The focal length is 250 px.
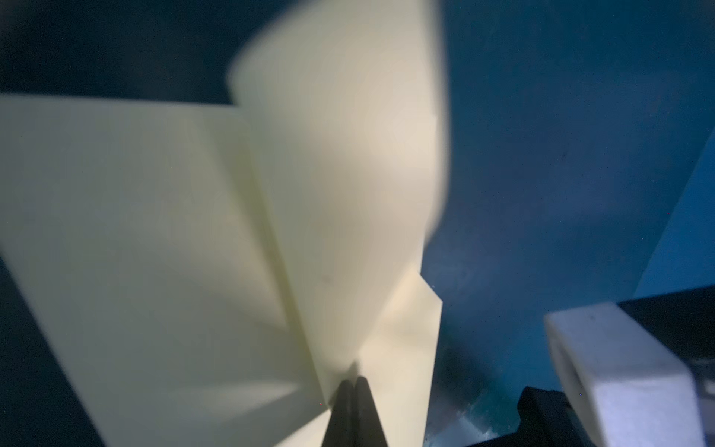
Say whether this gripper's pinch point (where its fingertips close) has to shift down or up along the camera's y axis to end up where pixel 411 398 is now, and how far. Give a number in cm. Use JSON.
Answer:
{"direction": "down", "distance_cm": 3.1}

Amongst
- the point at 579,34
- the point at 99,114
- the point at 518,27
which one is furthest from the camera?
the point at 579,34

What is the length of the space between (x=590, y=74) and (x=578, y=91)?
1.3cm

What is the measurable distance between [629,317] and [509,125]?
0.075 m

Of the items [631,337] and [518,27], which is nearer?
[631,337]

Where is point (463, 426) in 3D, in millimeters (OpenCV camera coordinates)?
(81, 134, 186)

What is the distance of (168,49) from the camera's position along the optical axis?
49 mm

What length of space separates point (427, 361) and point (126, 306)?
0.127 meters

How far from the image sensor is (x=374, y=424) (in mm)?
69

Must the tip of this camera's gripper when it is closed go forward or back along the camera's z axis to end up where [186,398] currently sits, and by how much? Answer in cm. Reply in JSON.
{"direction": "back", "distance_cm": 2.2}

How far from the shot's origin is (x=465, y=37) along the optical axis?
0.258 feet

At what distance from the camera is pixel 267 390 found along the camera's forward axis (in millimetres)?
86

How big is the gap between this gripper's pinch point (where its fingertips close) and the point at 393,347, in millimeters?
27

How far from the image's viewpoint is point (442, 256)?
0.364 feet

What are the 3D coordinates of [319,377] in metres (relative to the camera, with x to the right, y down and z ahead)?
(-0.014, 0.052, 0.097)

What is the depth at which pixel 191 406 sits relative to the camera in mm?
74

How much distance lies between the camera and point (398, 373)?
122mm

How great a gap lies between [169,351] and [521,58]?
15.2 centimetres

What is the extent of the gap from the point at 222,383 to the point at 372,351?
57 mm

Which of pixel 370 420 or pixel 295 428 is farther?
pixel 295 428

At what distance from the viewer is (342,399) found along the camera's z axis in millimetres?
78

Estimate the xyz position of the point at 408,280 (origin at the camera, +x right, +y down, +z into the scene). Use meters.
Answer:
(0.023, 0.018, 0.106)

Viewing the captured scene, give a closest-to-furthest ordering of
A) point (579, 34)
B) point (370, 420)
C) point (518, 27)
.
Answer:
1. point (370, 420)
2. point (518, 27)
3. point (579, 34)

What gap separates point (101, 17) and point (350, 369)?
4.51 inches

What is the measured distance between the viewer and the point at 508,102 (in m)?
0.101

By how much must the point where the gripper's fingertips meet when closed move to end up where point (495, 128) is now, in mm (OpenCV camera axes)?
(58, -91, 7)

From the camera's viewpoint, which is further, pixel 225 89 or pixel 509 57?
pixel 509 57
